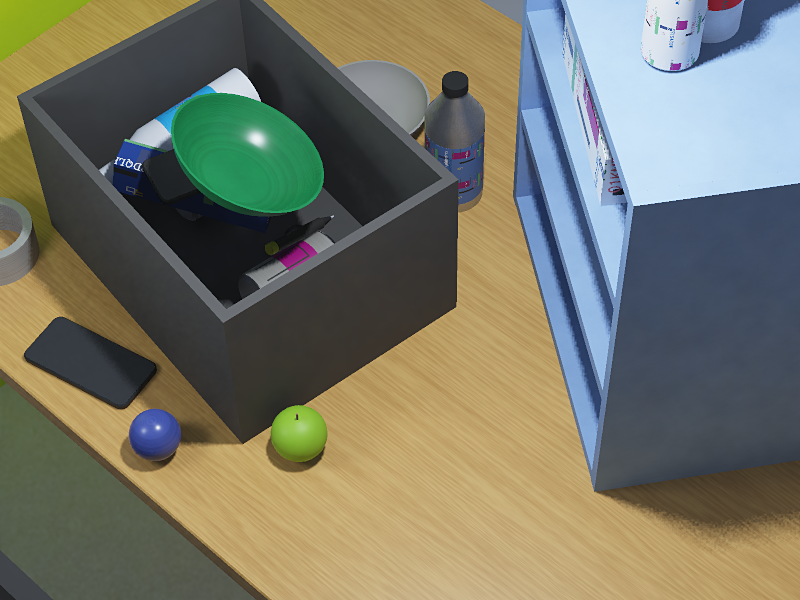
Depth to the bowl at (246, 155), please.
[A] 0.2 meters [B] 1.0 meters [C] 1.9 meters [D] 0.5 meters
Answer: C
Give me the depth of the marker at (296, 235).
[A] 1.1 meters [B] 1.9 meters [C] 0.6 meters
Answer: B
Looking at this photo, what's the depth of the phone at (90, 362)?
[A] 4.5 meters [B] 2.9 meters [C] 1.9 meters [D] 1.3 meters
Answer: C
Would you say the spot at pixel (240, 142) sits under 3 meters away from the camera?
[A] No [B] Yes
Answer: B
